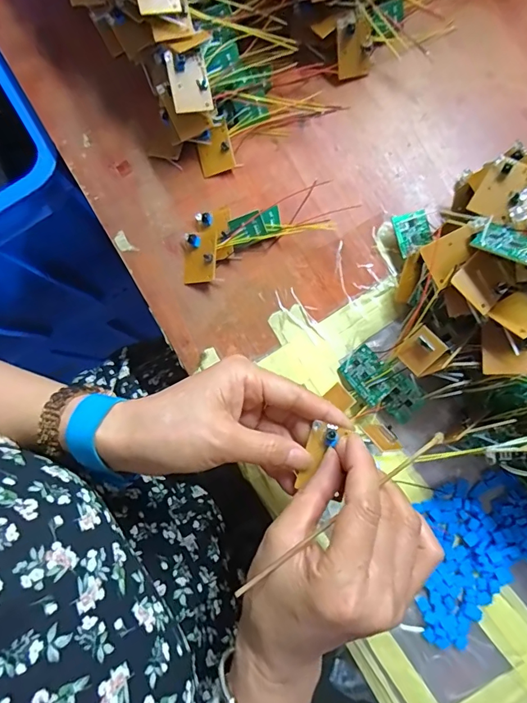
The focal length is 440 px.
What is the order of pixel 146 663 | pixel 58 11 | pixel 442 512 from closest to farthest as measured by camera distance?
pixel 146 663
pixel 442 512
pixel 58 11

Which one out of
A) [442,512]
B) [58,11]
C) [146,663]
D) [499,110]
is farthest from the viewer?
[58,11]

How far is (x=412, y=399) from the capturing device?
33.4 centimetres

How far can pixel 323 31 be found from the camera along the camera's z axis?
1.213 ft

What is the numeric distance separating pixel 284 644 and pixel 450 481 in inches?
7.11

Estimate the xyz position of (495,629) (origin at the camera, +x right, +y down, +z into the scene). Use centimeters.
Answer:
(16.7, 19.9, 32.4)

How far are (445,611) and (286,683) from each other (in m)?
0.14

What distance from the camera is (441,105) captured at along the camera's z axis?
391mm

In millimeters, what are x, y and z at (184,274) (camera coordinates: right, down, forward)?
(-68, -66, 376)

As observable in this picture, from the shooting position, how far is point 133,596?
0.24 metres

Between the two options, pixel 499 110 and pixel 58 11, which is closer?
pixel 499 110

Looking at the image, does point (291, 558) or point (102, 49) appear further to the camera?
point (102, 49)

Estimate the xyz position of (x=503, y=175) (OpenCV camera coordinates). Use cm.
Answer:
(17.6, -12.9, 31.7)

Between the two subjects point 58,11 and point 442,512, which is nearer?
point 442,512

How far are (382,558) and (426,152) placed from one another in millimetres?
332

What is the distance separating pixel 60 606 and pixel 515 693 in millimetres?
318

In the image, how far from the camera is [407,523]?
23.7 centimetres

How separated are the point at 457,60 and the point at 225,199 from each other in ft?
0.83

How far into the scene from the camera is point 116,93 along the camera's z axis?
0.41 metres

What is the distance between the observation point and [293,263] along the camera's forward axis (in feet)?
1.23

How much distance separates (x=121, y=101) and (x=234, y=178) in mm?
138

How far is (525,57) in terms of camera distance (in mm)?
397

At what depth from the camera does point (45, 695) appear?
0.19 m
